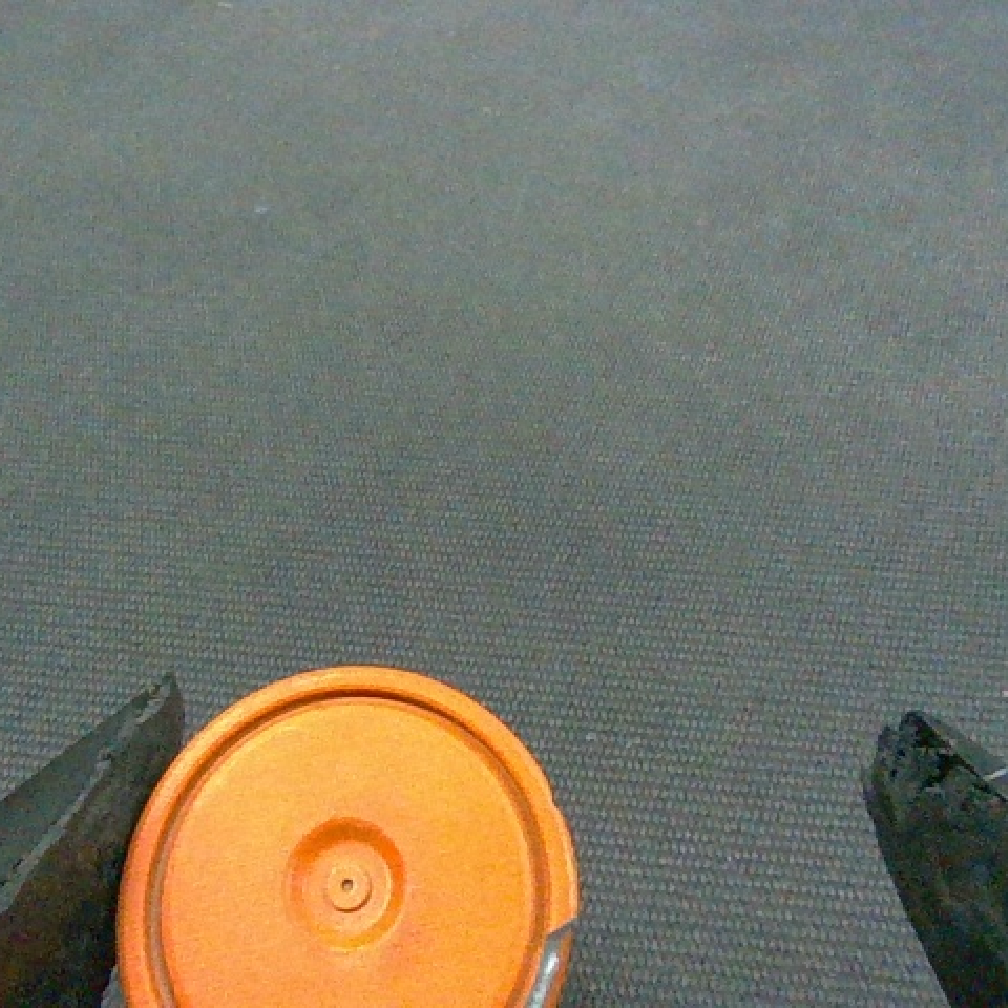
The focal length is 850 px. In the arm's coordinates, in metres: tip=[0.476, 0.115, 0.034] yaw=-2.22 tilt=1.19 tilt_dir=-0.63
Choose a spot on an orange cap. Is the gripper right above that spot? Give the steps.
Orange cap: pixel (345, 870)
Spot straight below the gripper: (493, 877)
Offset right in the image ~ -0.017 m
Offset up in the image ~ -0.020 m
Image right, in the arm's axes = (cos(yaw), sin(yaw)) = (cos(-2.22), sin(-2.22)) = (-0.605, -0.797)
Image up, in the arm's axes = (-sin(yaw), cos(yaw)) = (0.797, -0.605)
Move = offset right * image right + offset up * image up = -0.017 * (-0.605, -0.797) + (-0.020) * (0.797, -0.605) = (-0.006, 0.026) m
New position = tip + move = (0.476, 0.115) + (-0.006, 0.026) = (0.470, 0.141) m
Distance to move = sqrt((-0.006)**2 + 0.026**2) = 0.027 m
Lined up (within 0.02 m)? 0.027 >= 0.02, so no
